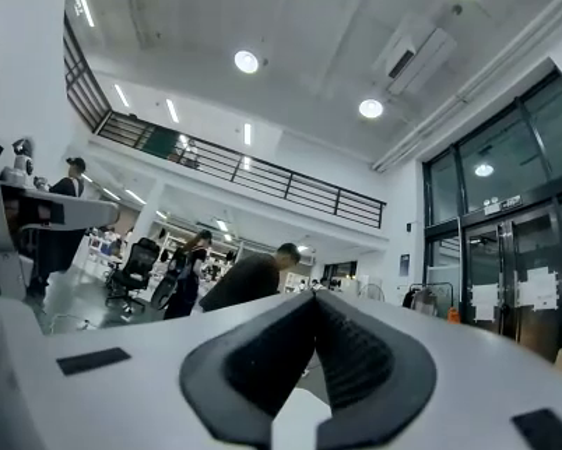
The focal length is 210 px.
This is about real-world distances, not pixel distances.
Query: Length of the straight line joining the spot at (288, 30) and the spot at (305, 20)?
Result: ~48.5 cm
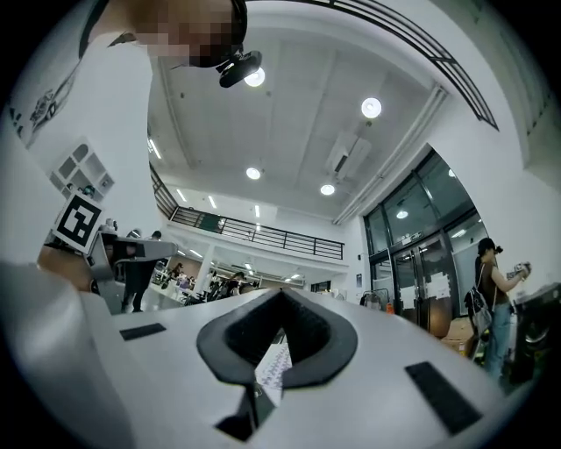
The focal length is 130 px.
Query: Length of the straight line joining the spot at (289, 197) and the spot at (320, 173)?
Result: ~210.4 cm
